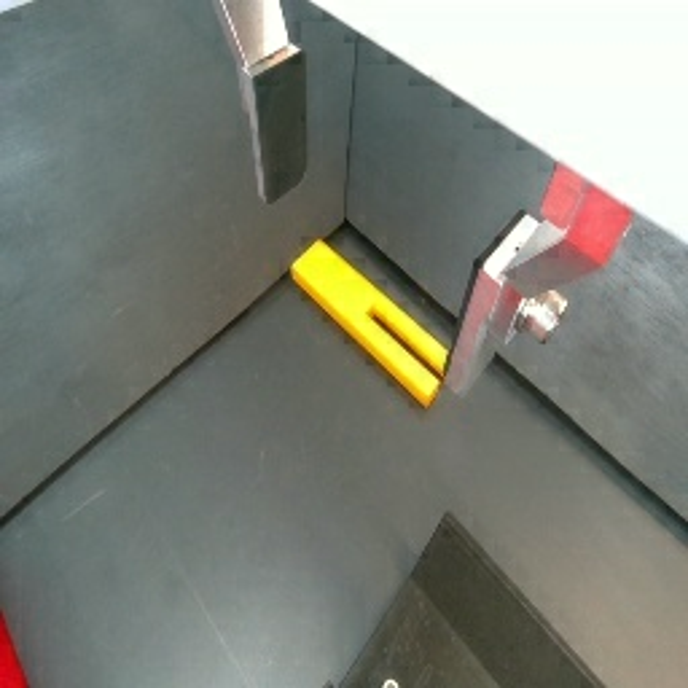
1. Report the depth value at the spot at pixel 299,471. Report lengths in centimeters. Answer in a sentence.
In this image, the depth of the spot at pixel 299,471 is roughly 30.1cm.
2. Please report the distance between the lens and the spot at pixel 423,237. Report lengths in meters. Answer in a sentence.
Along the camera's viewing axis, the spot at pixel 423,237 is 0.369m out.
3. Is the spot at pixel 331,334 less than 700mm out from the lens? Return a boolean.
True
